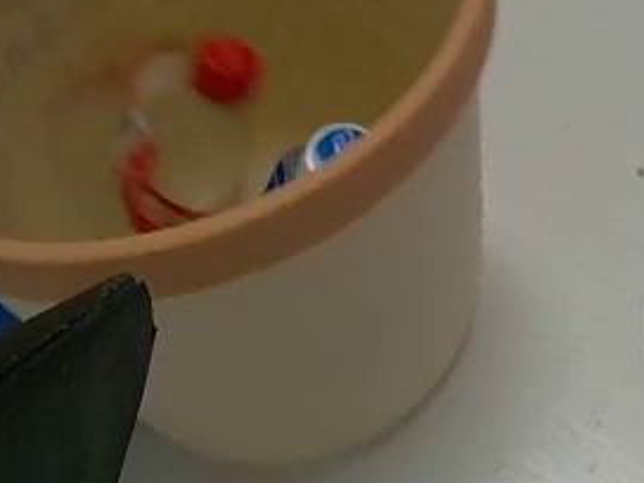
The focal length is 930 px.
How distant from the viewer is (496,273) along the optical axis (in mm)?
518

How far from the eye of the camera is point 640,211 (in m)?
0.520

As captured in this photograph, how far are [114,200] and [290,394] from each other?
0.163 meters

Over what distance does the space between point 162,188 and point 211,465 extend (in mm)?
151

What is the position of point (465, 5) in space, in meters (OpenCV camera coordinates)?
(0.046, -0.075, 0.290)

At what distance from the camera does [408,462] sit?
0.472 meters

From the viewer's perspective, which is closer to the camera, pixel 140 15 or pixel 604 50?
pixel 140 15

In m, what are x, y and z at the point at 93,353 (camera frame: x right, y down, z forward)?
(-0.030, 0.015, 0.130)

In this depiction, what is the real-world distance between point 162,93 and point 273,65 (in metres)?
0.061

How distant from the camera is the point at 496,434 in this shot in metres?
0.471

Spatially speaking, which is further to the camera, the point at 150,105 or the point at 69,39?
the point at 150,105

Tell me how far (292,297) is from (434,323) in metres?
0.120

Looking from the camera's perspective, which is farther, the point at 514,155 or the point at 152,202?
the point at 514,155

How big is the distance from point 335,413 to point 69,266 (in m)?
0.185

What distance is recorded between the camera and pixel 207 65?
505mm

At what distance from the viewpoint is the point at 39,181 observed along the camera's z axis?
1.494ft

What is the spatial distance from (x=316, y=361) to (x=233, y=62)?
20.4cm

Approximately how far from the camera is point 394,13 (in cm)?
43.9

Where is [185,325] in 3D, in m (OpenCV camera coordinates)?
(-0.045, 0.028, 0.322)

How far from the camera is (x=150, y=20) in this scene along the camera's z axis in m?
0.478

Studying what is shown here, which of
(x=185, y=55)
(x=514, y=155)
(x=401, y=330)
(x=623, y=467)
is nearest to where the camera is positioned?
(x=401, y=330)

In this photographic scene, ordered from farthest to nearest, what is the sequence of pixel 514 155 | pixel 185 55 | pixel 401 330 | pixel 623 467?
pixel 514 155 > pixel 185 55 > pixel 623 467 > pixel 401 330

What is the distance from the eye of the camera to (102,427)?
133 mm
